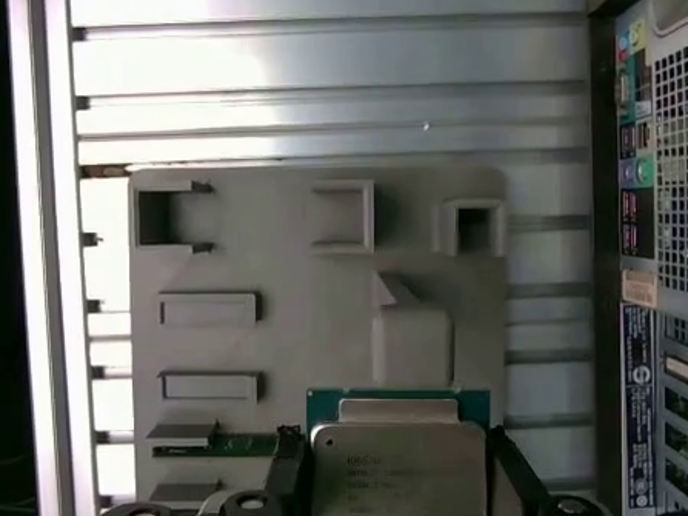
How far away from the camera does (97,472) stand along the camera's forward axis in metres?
0.372

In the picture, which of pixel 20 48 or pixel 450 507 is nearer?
pixel 450 507

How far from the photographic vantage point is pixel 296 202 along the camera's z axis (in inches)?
13.78

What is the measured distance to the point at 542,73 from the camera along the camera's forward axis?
34.8 cm

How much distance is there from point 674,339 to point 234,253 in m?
0.241

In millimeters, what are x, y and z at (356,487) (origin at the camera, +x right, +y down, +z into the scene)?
(3, 56, 149)

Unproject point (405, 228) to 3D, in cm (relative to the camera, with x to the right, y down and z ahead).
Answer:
(3.6, -1.7, 35.2)

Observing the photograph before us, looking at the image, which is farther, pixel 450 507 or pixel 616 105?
pixel 616 105

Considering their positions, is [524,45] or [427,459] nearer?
[427,459]

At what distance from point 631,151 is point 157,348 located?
0.286 metres

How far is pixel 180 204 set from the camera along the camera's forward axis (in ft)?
1.155

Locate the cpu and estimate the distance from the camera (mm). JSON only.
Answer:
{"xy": [400, 498], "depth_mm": 149}

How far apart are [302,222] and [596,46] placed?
0.190m

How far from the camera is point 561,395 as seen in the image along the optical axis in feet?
1.189

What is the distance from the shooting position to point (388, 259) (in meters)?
0.353

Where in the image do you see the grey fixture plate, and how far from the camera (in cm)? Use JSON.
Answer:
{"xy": [311, 310], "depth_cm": 35.4}

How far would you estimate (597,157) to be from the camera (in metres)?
0.335

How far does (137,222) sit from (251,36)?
127 millimetres

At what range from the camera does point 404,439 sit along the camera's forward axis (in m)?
0.149
